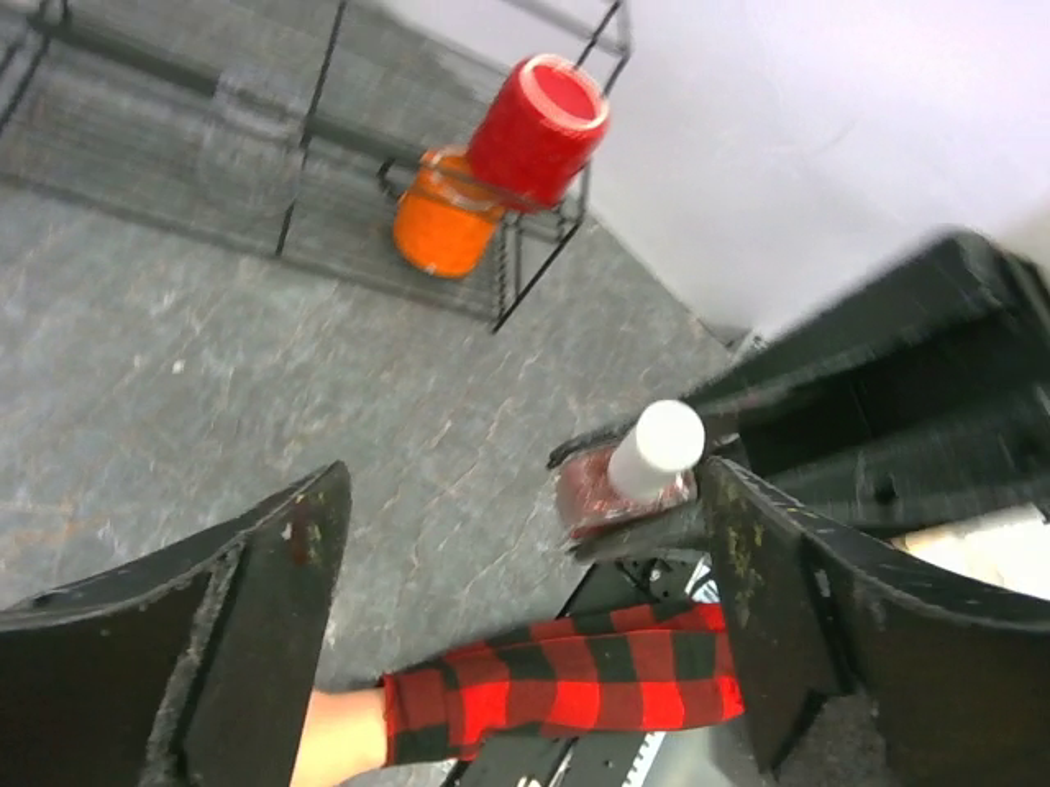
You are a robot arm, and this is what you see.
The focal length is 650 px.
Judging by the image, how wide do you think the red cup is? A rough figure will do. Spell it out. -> eighty-two millimetres
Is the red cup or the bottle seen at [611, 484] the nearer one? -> the bottle
